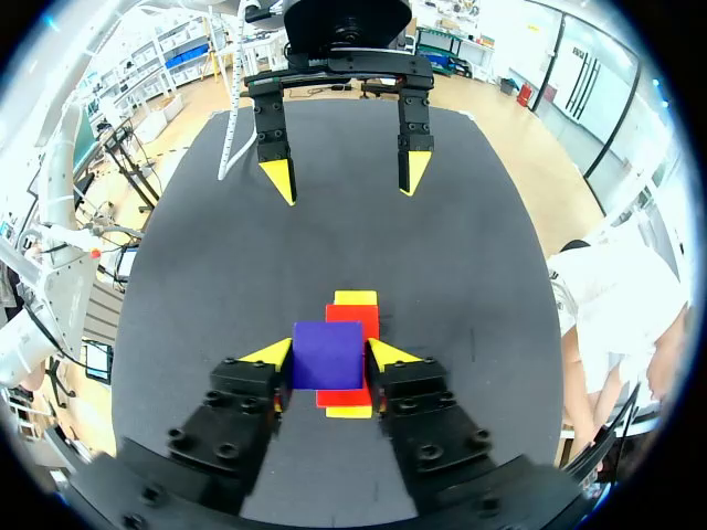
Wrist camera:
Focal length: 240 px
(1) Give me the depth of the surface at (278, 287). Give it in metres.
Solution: 0.261 metres.
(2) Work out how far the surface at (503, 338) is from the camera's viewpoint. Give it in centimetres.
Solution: 22.3 centimetres.
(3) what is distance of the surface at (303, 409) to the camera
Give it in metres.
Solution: 0.200 metres.
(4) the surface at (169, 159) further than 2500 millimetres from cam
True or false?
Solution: False.
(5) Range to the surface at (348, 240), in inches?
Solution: 11.4 inches.
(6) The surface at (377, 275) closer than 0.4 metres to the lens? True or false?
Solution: True.
